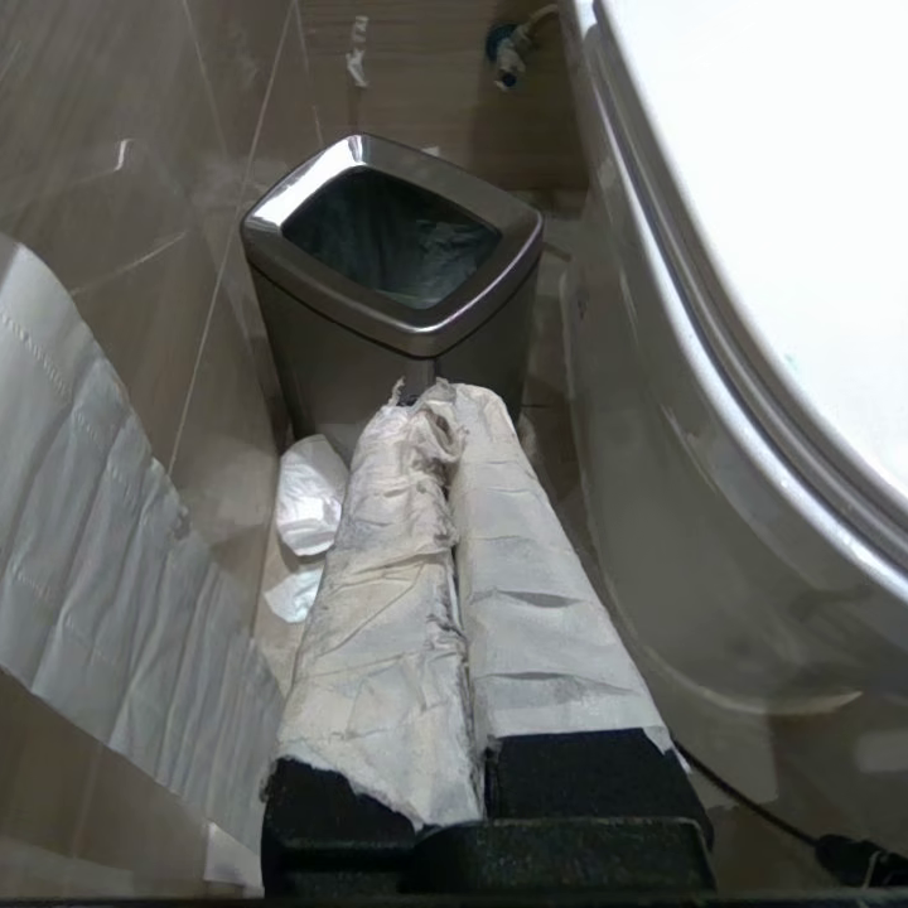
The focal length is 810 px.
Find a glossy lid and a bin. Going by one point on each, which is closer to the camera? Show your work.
Glossy lid: pixel (907, 143), depth: about 43.2 cm
Bin: pixel (391, 247), depth: about 77.8 cm
Comparison: 43.2 < 77.8
Closer to the camera: glossy lid
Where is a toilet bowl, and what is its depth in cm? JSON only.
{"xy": [863, 281], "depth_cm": 38.9}
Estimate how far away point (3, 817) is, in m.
0.372
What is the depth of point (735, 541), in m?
0.457
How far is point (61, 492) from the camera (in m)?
0.233
